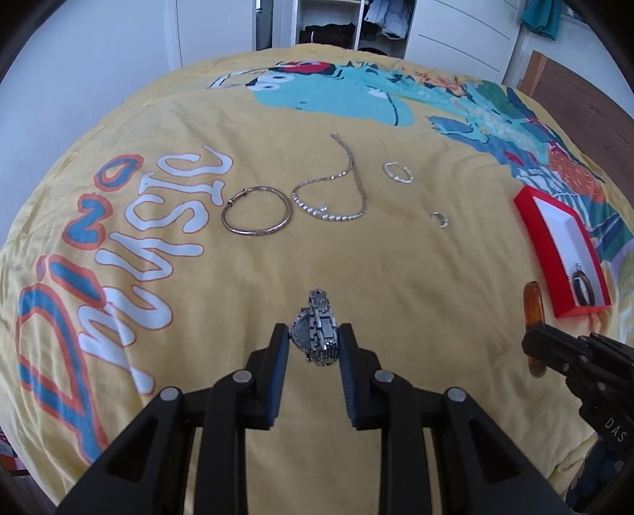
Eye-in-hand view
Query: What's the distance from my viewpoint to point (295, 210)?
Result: 23.4 cm
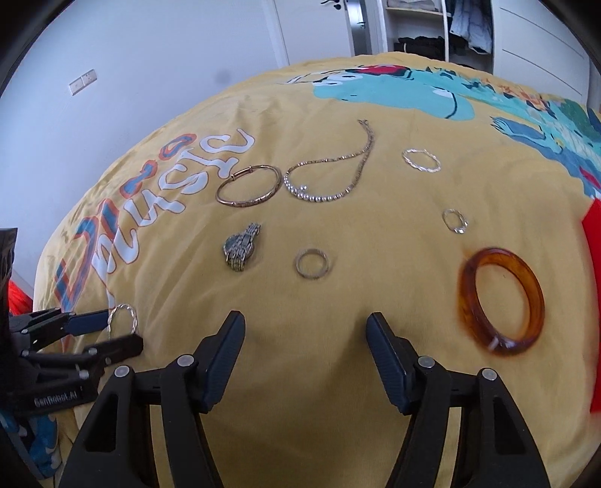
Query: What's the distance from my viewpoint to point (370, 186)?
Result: 18.3 cm
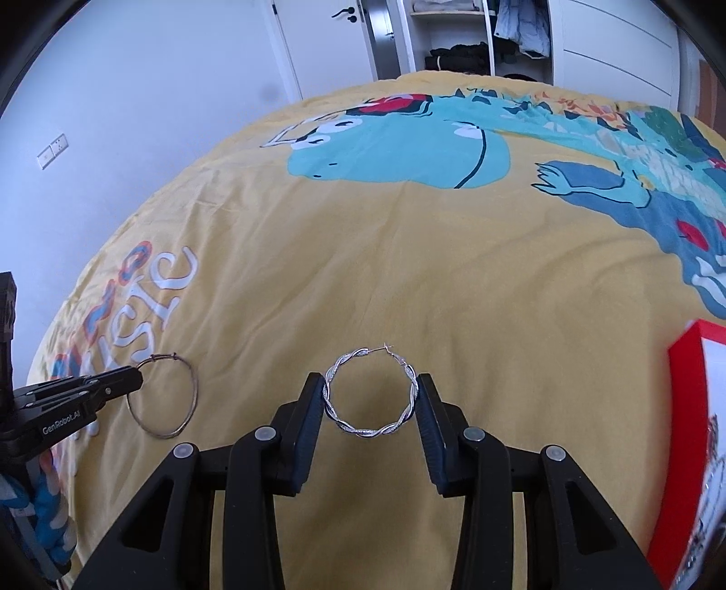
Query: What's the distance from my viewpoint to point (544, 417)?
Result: 11.7 cm
